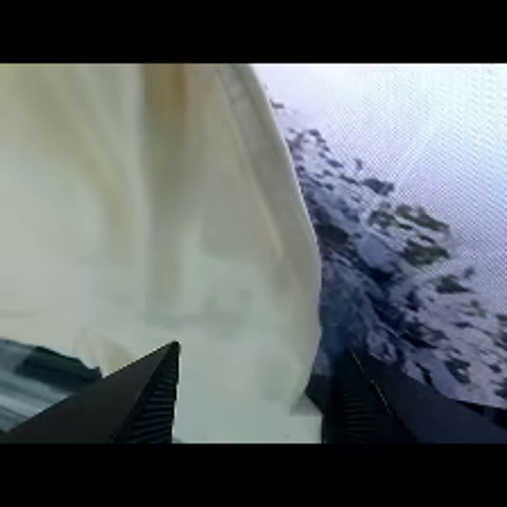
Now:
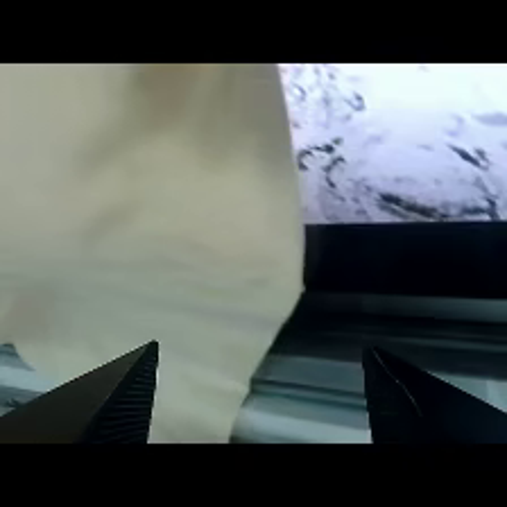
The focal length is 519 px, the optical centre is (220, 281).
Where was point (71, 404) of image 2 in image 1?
on the gripper
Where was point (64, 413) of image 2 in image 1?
on the gripper
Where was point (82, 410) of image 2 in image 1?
on the gripper
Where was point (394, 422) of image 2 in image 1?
on the gripper
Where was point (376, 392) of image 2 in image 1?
on the gripper
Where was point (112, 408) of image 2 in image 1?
on the gripper
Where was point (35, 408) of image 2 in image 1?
on the gripper
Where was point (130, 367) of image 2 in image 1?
on the gripper
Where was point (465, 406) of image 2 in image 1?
on the gripper
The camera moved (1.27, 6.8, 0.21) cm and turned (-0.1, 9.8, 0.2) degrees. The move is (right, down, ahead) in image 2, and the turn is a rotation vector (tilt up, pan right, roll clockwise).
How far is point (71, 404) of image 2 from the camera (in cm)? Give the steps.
Same point in image 1: it moves with the camera, so can't triangulate
Depth ≈ 11.8 cm
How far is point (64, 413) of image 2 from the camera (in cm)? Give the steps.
Same point in image 1: it moves with the camera, so can't triangulate
Depth ≈ 11.3 cm
